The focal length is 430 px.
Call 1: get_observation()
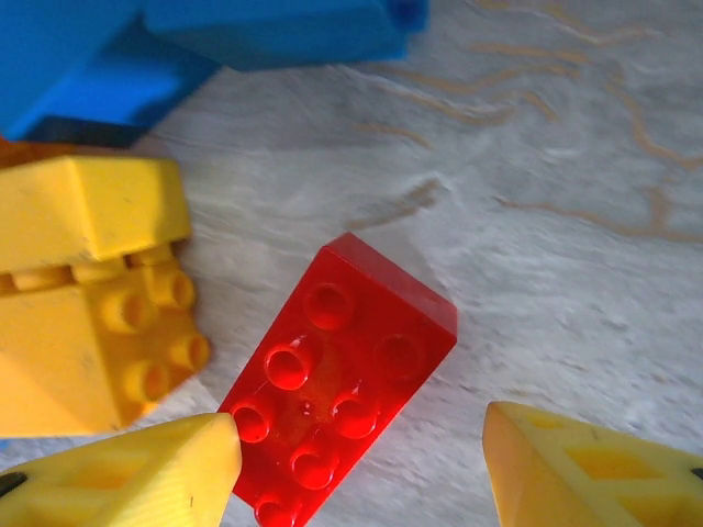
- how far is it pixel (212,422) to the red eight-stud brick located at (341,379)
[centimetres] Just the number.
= 2.6
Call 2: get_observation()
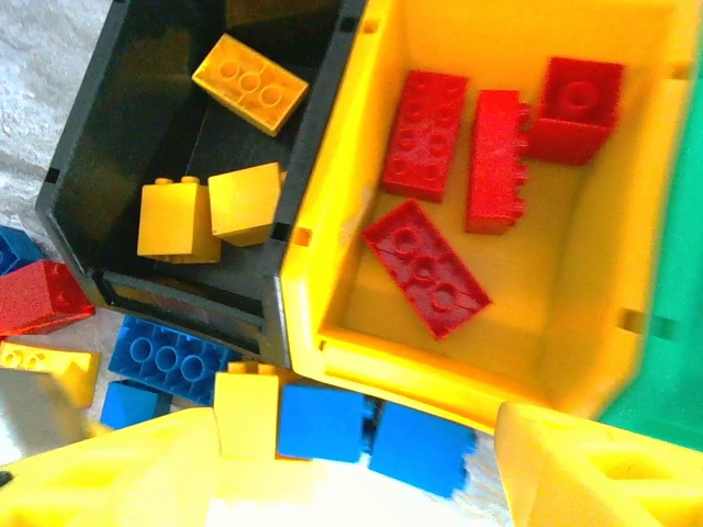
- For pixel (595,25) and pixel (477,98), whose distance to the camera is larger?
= pixel (477,98)
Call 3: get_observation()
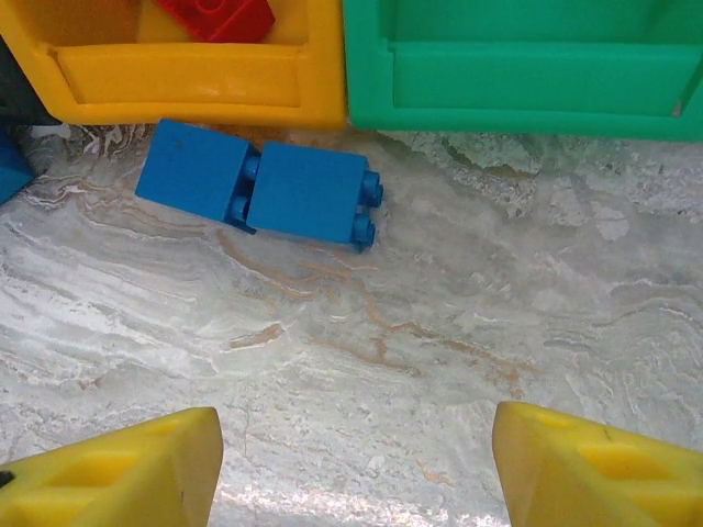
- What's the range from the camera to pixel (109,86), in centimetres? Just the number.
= 15.8
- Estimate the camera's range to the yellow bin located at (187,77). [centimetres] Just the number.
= 15.3
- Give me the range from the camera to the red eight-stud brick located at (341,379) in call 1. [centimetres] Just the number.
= 8.8
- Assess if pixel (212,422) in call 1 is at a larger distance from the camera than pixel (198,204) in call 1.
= No.
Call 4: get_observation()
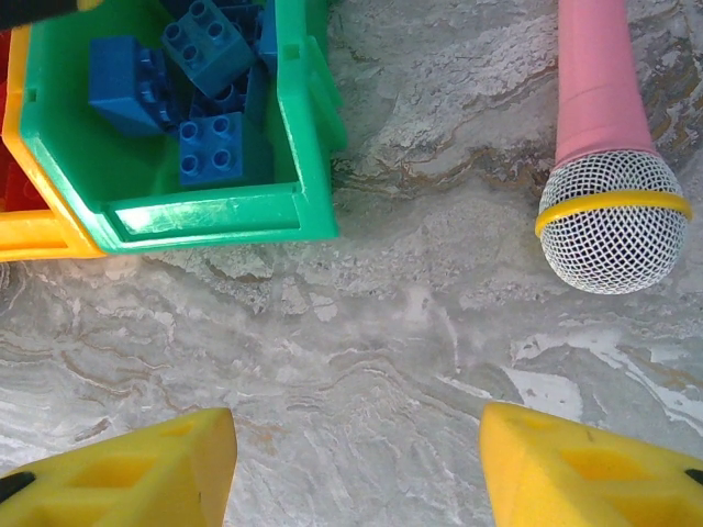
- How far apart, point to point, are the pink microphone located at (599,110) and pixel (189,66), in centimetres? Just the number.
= 18.1
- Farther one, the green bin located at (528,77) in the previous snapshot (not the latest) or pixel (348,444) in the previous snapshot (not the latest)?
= pixel (348,444) in the previous snapshot (not the latest)
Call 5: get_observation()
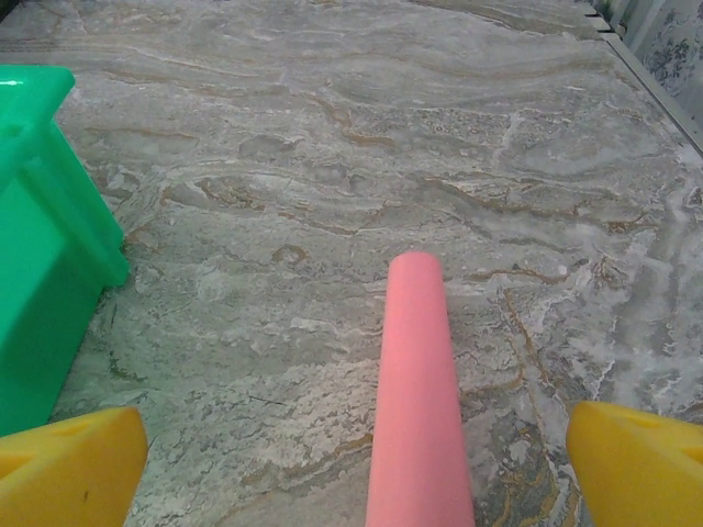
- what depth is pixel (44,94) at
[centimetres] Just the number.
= 13.3
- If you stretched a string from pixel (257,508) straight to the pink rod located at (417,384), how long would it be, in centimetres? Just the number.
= 6.5
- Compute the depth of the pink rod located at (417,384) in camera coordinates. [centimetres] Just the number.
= 13.3
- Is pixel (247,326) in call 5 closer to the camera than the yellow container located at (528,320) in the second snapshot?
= Yes.
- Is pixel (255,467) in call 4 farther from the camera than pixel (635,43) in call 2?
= Yes.
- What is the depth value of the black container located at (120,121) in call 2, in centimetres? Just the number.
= 20.8
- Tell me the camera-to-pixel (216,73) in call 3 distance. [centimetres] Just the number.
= 15.0
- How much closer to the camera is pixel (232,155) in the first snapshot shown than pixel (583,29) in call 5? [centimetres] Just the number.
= 22.9
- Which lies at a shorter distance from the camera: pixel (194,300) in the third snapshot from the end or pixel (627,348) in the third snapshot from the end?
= pixel (627,348) in the third snapshot from the end
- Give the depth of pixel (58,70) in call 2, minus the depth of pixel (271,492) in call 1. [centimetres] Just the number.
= 19.9
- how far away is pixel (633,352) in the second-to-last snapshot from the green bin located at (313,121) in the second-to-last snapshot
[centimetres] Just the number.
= 16.4
